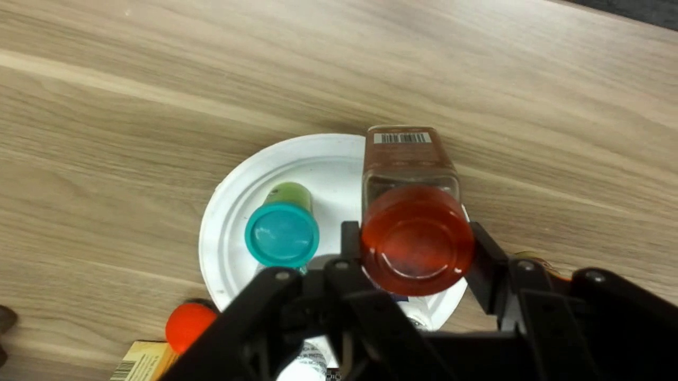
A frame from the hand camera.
Operator: If the camera's far clipping plane were pulled steadily inward, which of the orange-red lid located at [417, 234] or the cap located at [281, 229] would get clipped first?
Robot: the cap
Operator: If you rotated the image a full 360 degrees, which side of the cap located at [281, 229] would the orange-red lid be on, right or left?
Robot: right
